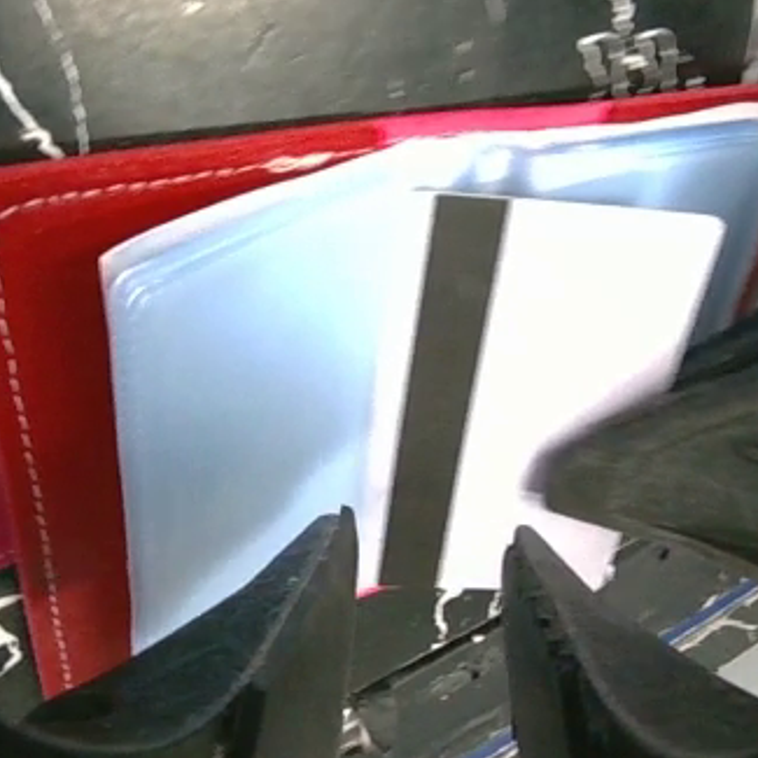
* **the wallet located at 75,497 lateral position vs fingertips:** left 0.050 metres
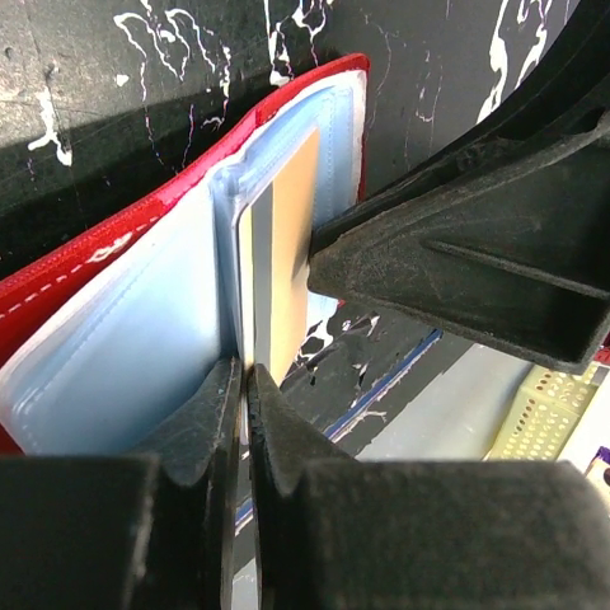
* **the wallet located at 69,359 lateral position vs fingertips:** left 0.039 metres
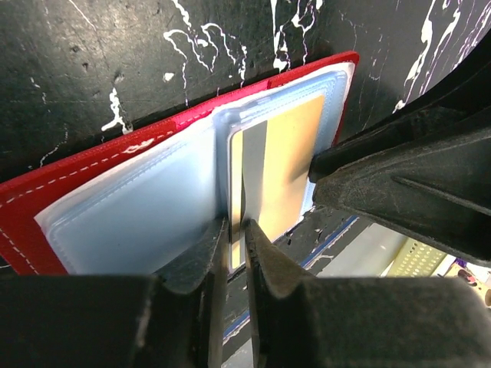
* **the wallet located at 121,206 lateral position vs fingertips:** left 0.036 metres
